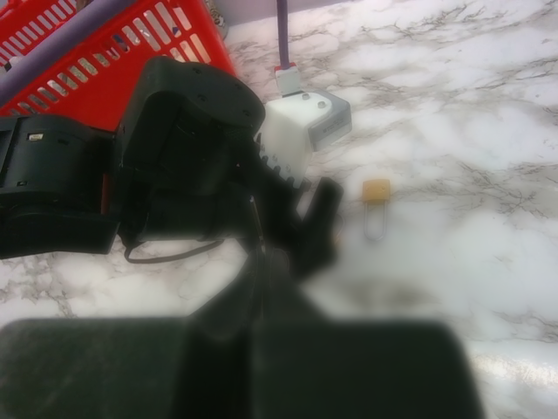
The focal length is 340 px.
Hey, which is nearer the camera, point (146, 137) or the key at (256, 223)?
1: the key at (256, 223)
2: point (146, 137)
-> 2
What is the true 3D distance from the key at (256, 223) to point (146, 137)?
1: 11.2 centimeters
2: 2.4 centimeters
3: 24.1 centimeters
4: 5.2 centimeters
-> 1
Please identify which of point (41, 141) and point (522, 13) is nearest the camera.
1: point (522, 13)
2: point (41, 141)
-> 2
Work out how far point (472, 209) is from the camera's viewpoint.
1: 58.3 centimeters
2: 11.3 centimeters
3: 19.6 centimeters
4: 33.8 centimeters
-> 4
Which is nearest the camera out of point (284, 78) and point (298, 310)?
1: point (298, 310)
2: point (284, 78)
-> 1
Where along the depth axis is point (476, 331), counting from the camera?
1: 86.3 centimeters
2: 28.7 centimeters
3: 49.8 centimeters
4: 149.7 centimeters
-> 2
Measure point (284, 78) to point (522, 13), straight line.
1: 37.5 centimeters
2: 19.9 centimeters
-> 1
